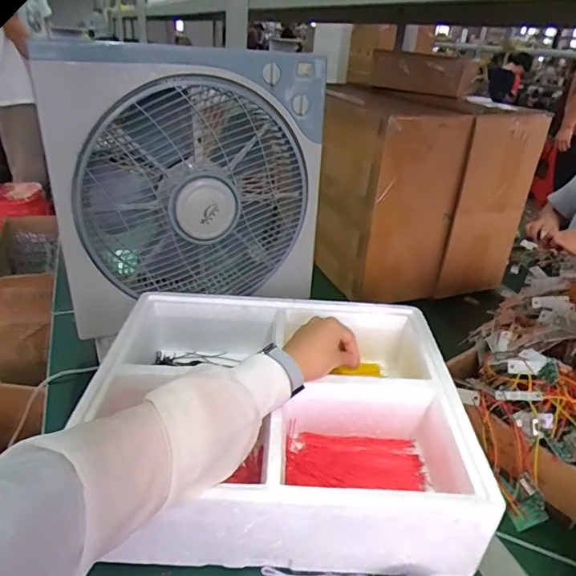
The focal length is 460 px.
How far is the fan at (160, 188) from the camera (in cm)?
66.9
